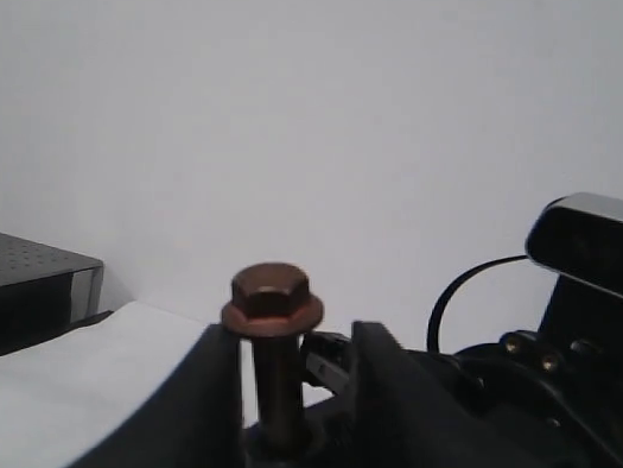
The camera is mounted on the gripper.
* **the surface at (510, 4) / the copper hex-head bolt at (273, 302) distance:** 653 millimetres
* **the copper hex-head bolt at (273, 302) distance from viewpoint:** 108 millimetres
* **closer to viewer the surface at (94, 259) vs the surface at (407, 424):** The surface at (407, 424)
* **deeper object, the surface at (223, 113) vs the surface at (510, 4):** The surface at (223, 113)
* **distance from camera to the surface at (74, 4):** 794 millimetres
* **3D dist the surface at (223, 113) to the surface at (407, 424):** 713 millimetres
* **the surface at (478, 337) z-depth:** 704 millimetres
